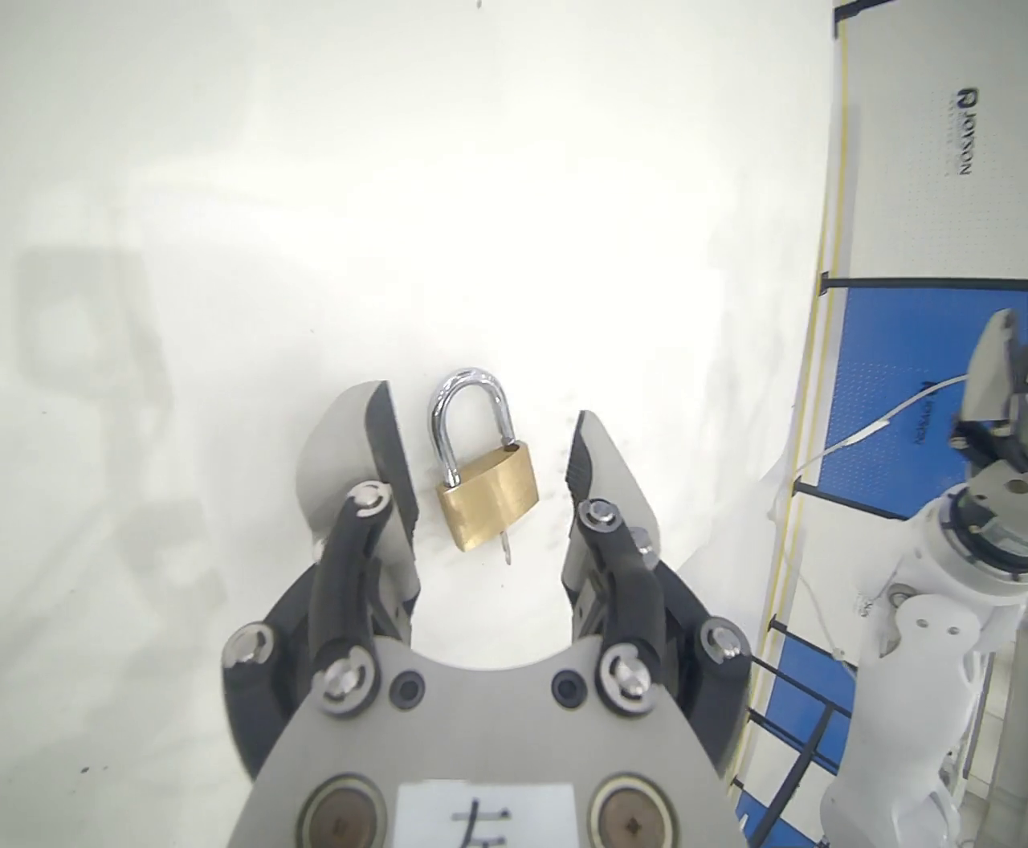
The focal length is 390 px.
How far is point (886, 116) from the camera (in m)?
1.675
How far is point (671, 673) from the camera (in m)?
0.069
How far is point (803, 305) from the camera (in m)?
0.383
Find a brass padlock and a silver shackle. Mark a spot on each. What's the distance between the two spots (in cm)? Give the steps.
Brass padlock: at (483, 495), depth ≈ 16.0 cm
Silver shackle: at (462, 378), depth ≈ 15.2 cm
Difference across the image ≈ 4.8 cm
Depth difference = 16.0 - 15.2 = 0.8 cm
Distance = sqrt(difference across the image^2 + depth difference^2) = sqrt(4.8^2 + 0.8^2) = 4.9 cm
